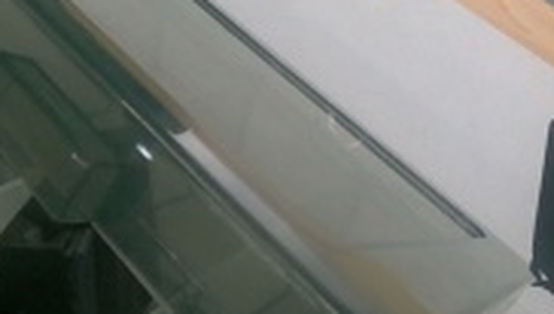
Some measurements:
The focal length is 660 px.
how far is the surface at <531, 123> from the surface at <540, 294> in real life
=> 9.3 cm
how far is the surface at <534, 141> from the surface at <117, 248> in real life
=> 24.6 cm
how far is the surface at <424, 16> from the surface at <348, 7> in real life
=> 4.1 cm
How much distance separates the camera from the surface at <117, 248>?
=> 7.5 cm
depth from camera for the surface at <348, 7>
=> 32.7 cm
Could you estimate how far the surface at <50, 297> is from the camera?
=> 7.2 cm
